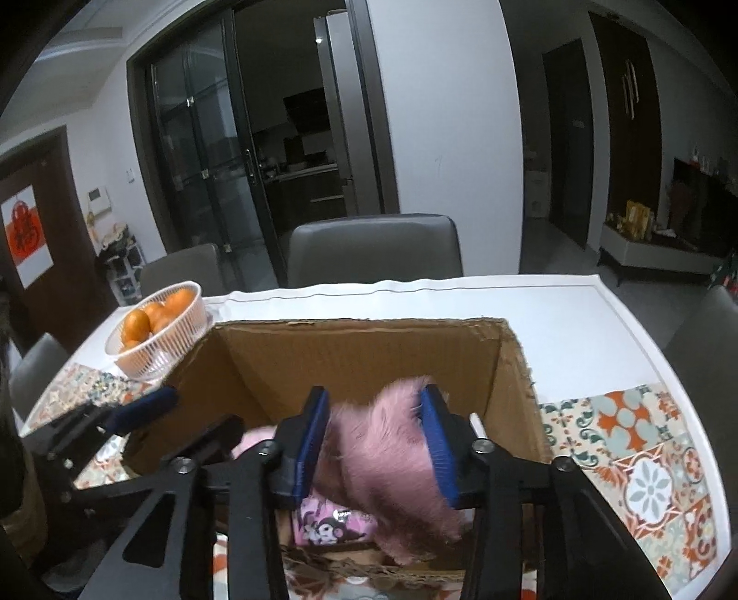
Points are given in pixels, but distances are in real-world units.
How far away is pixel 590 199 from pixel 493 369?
2.690 metres

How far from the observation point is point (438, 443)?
8.3 centimetres

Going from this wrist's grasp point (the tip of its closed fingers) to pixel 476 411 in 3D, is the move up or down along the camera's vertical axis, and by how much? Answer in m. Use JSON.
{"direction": "down", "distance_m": 0.040}

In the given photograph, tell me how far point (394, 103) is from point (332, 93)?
16.80 inches

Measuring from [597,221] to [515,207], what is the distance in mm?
1446

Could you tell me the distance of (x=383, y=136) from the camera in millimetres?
1027

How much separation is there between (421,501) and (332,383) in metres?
0.142

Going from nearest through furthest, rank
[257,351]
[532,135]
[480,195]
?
[257,351] → [480,195] → [532,135]

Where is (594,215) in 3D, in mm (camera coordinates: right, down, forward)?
(1907, -884, 1777)

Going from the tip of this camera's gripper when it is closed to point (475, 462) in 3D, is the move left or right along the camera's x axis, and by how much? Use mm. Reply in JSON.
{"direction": "right", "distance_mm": 28}

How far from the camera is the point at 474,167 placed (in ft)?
3.426

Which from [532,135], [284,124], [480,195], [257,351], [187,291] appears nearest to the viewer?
[257,351]

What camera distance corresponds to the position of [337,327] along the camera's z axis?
19.1 centimetres

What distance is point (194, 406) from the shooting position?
18.2 cm

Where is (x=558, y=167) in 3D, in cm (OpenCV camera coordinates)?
(201.9, -163.4, 228.8)

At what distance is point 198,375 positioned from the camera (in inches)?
7.50

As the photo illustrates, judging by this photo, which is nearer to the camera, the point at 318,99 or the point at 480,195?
the point at 480,195

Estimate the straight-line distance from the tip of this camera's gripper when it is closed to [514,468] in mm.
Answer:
75

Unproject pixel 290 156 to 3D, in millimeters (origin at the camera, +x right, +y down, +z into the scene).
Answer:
(-1054, -2055, 3099)

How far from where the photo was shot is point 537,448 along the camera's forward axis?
9.7 cm

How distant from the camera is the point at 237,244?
5.147 feet

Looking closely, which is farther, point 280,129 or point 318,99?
point 280,129

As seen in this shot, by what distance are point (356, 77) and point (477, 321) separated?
1364mm

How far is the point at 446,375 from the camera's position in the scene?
195 mm

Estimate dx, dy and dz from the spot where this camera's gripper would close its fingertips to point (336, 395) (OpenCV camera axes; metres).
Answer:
(-0.032, 0.028, 0.101)

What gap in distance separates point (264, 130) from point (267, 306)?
343.9 centimetres
